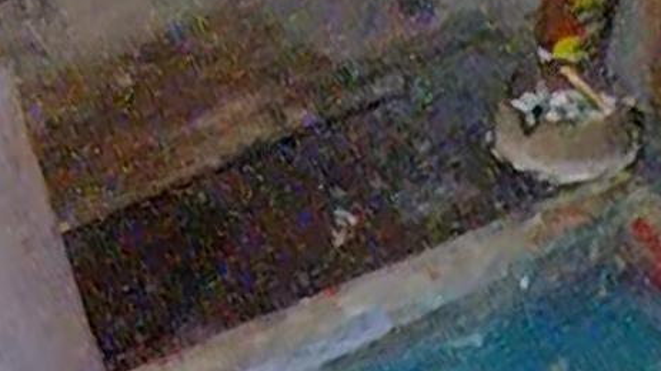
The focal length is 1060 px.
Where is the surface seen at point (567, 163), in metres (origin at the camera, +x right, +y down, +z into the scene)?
(0.150, -0.014, 0.677)

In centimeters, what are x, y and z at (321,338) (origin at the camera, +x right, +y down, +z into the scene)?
(-0.4, 7.4, 51.1)

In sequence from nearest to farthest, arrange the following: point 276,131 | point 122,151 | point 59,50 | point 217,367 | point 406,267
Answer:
point 217,367
point 406,267
point 59,50
point 122,151
point 276,131

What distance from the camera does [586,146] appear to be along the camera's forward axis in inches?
26.84

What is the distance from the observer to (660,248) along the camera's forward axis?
57.5 centimetres

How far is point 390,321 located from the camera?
1.718 feet

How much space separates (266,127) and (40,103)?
0.612 feet

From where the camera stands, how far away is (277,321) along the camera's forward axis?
1.675ft

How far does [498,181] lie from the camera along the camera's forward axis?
68.0cm

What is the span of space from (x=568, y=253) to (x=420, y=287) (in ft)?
0.304

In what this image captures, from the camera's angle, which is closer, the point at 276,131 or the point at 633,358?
the point at 633,358

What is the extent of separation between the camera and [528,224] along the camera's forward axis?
581 mm

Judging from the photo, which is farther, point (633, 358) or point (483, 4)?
point (483, 4)

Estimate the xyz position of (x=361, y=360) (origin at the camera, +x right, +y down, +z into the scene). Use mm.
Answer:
(15, 86, 519)

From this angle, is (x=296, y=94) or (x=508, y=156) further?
(x=296, y=94)

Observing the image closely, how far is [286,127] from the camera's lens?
75.1cm

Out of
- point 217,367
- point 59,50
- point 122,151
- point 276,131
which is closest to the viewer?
point 217,367

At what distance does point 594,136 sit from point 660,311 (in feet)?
0.545

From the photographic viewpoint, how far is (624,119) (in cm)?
68.7

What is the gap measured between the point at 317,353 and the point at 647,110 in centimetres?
30.4

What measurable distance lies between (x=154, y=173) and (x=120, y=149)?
0.125 feet

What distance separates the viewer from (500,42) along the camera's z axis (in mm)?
1016

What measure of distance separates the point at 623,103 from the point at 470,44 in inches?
12.99
